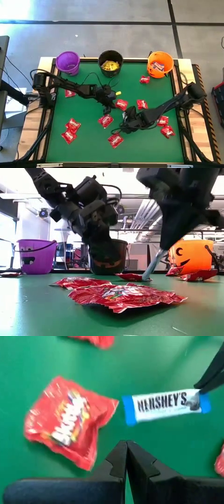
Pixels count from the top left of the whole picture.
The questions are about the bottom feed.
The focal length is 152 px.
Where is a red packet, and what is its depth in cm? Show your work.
Location: (68, 422)
Edge pixels: (32, 406), (97, 433)
Size in the image = √((97 − 32)² + (433 − 406)²) = 70 px
Physical size ≈ 6.5 cm
Distance from the camera = focal length × physical size ÷ size in the image = 152 × 6.5 ÷ 70 = 14.1 cm
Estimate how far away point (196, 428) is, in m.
0.221
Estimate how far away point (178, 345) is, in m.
0.291
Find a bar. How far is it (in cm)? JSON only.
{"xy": [165, 406], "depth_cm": 15.8}
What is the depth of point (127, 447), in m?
0.092
